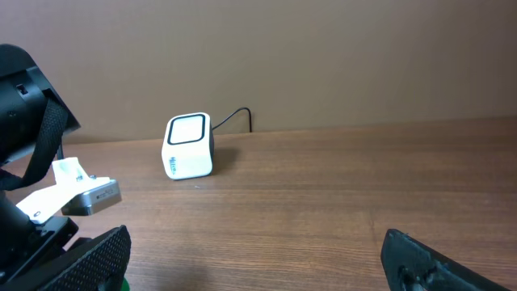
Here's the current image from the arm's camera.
Q: How far past the fingertips, in the pointing direction, is the white barcode scanner seen at x=187, y=149? Use a full sentence.
A: The remaining forward travel before the fingers are even with the white barcode scanner seen at x=187, y=149 is 14.0 inches.
Q: Which direction, left or right, aligns the end effector with the white barcode scanner seen at x=187, y=149? Use a full sentence.
A: To grasp the white barcode scanner seen at x=187, y=149, the jaws have to slide left.
